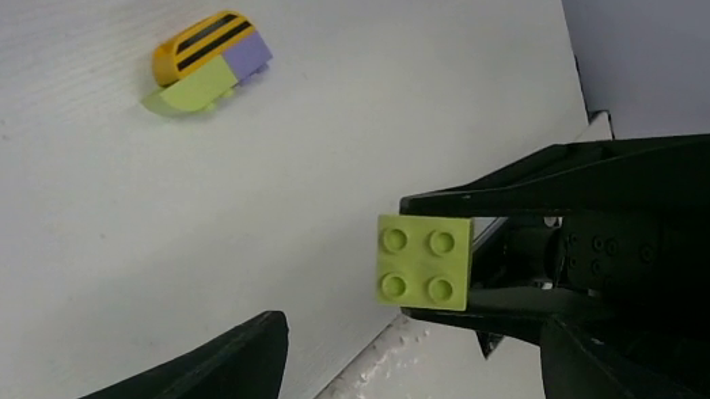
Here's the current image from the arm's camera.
Q1. To group a napkin with the purple brick at (246, 57), which side of the photo, right or left, should it be placed on?
A1. left

Q2. To stack the purple brick at (246, 57) on top of the green brick at (424, 251), which way across the picture must the purple brick at (246, 57) be moved, left or right?
A2. right

